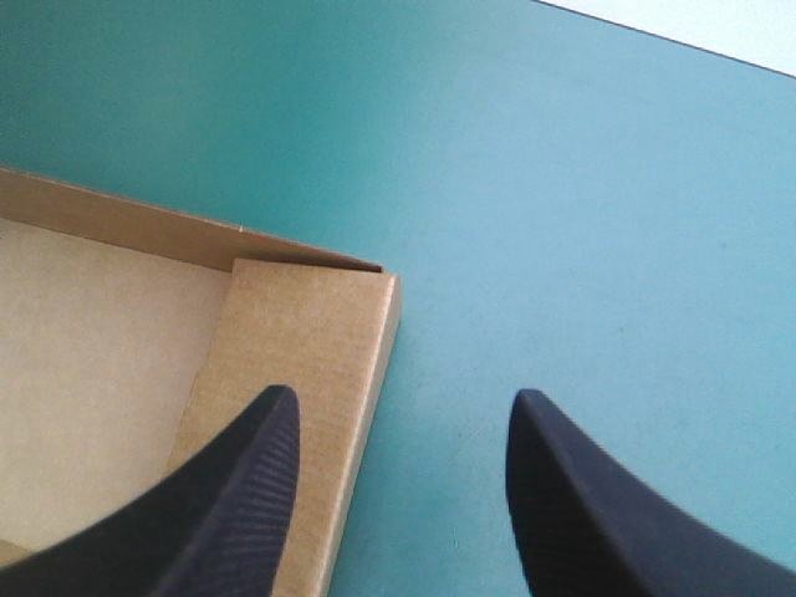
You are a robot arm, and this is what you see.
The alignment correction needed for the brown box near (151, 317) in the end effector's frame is 6in left and 3in down.
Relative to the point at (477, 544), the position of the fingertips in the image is higher.
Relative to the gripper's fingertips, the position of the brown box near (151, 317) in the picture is higher.
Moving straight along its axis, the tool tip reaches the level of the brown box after 9in.
